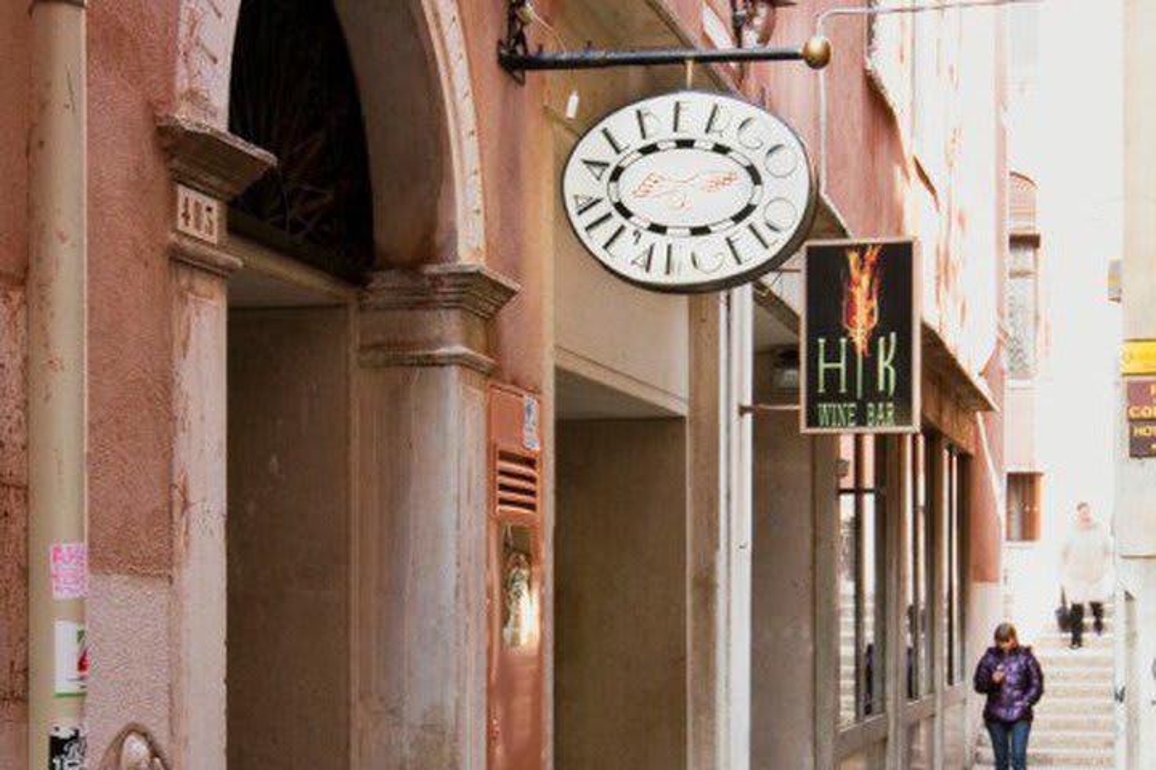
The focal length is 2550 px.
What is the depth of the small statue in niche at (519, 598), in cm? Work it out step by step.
Edge pixels: (517, 550), (517, 647)
Real size ≈ 37.7 cm
Size in the image = 647 - 550 = 97 px
Distance = focal length · real size / size in the image = 2550 · 37.7 / 97 = 991.1 cm
